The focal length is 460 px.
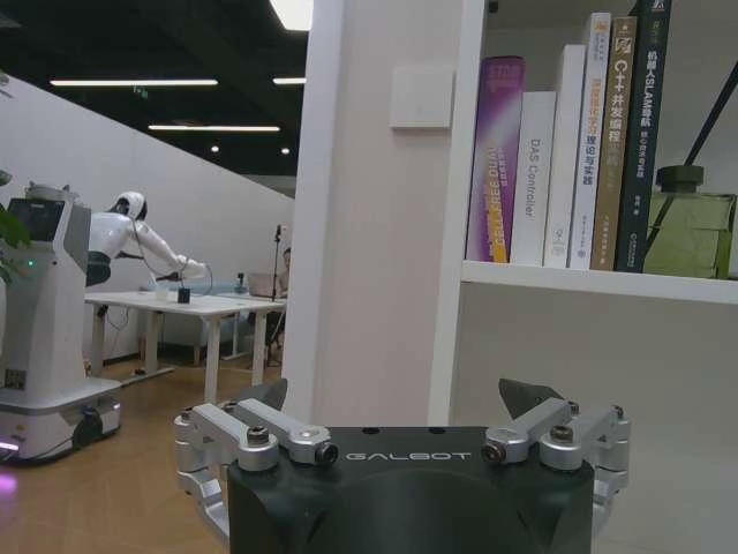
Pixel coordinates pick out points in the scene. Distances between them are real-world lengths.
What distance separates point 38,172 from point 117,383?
1766 mm

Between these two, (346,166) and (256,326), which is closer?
(346,166)

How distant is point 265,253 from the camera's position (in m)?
5.803

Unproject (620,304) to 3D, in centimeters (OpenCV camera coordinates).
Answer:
(32.2, 2.8, 57.1)

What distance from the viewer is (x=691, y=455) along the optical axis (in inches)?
21.86

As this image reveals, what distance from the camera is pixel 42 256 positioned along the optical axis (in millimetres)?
2067

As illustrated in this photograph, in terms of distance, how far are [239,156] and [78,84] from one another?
7.878 ft

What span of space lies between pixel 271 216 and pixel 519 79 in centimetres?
572.4

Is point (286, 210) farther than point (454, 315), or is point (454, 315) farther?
point (286, 210)

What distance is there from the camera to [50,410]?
2078 mm

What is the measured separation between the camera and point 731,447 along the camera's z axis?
545 mm

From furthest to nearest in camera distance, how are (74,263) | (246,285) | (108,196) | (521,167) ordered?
(246,285), (108,196), (74,263), (521,167)

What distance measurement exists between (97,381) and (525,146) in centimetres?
272.5

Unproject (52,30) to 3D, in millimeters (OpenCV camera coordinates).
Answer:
(-3739, -2990, 5353)

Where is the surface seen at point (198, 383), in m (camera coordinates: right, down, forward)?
(-1.344, 0.805, 3.587)

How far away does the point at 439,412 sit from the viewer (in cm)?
39.0

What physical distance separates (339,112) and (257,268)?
5.172m

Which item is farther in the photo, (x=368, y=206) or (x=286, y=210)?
(x=286, y=210)

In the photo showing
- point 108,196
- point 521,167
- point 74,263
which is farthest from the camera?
point 108,196

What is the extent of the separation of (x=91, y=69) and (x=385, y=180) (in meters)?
7.139

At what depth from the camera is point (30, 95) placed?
314.7 cm

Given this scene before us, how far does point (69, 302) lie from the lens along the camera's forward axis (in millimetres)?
2164

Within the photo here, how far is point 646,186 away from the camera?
1.313 feet
